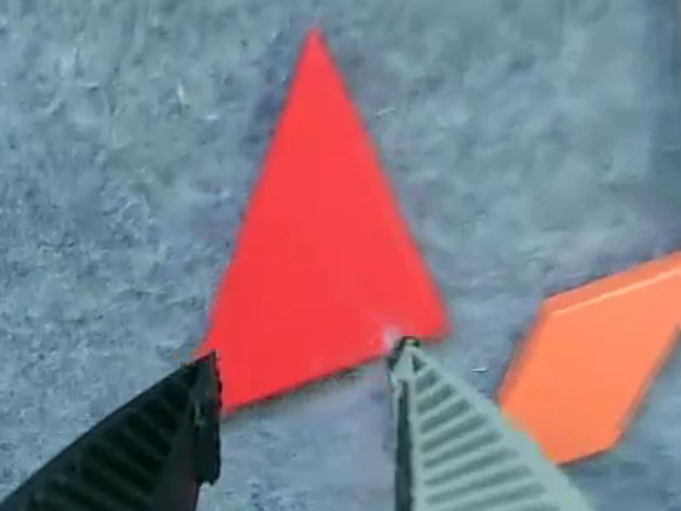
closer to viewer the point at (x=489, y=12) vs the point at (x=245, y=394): The point at (x=489, y=12).
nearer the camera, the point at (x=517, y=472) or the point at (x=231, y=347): The point at (x=517, y=472).
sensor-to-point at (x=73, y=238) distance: 169 millimeters.
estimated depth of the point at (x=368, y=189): 163 millimeters.
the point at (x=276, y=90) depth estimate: 158 millimeters.
